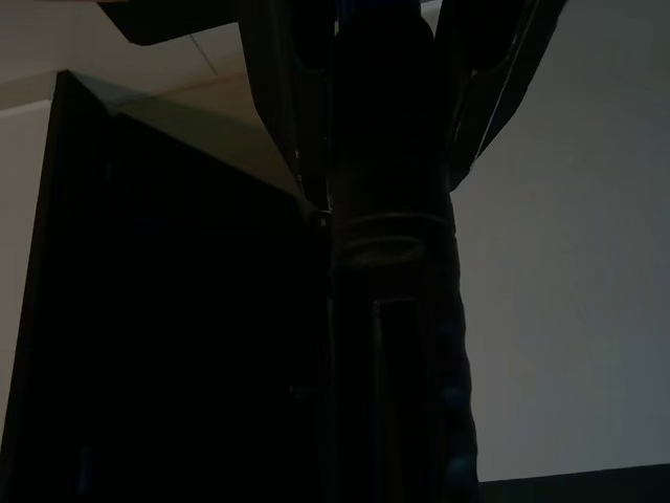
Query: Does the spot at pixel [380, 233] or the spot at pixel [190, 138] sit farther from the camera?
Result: the spot at pixel [190, 138]
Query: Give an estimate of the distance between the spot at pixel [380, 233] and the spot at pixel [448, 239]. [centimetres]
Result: 1.1 cm
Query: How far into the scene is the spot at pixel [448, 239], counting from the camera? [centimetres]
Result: 6.6 cm
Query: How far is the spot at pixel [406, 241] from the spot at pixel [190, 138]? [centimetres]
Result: 91.0 cm
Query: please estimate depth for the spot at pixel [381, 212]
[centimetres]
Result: 6.5 cm
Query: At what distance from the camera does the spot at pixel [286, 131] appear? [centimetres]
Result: 7.3 cm
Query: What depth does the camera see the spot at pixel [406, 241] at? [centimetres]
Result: 6.4 cm
